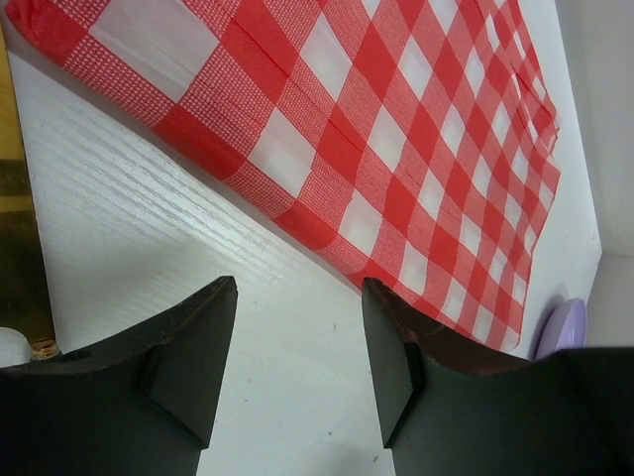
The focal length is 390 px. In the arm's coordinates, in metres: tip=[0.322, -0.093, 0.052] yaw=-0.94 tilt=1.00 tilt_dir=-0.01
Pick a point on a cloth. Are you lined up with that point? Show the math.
Cloth: at (386, 128)
Going straight down, the gripper lands at: (237, 267)
Error right in the image ~ 0.102 m
Error up in the image ~ 0.073 m
Image right, in the arm's axes = (cos(yaw), sin(yaw)) = (cos(-0.94), sin(-0.94)) = (0.590, -0.808)
Image up, in the arm's axes = (-sin(yaw), cos(yaw)) = (0.808, 0.590)
Move = error right * image right + error up * image up = 0.102 * (0.590, -0.808) + 0.073 * (0.808, 0.590) = (0.119, -0.039) m
Target = tip + move = (0.322, -0.093) + (0.119, -0.039) = (0.441, -0.132) m
Distance to move = sqrt(0.119**2 + (-0.039)**2) = 0.125 m
Lined up (within 0.02 m)? 0.125 >= 0.02, so no
